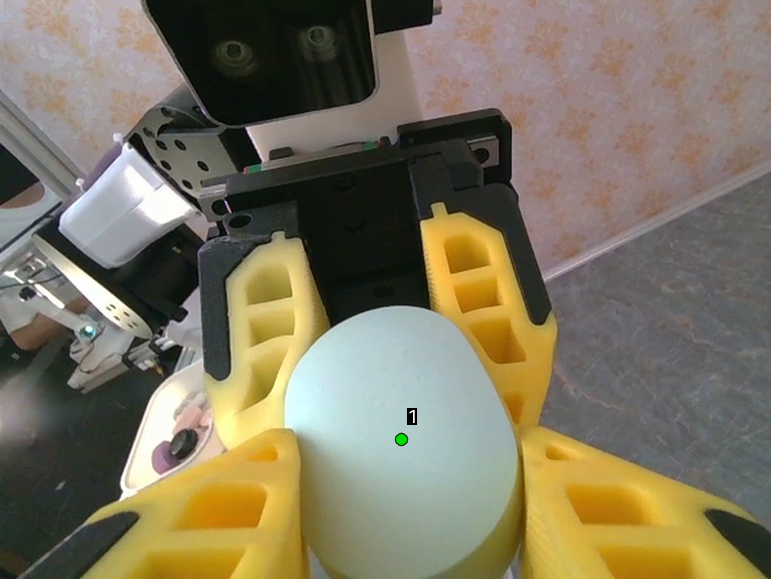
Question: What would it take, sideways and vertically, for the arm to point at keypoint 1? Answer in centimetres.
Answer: 0.3 left, 0.8 up

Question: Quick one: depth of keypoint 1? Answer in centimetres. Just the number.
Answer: 8.6

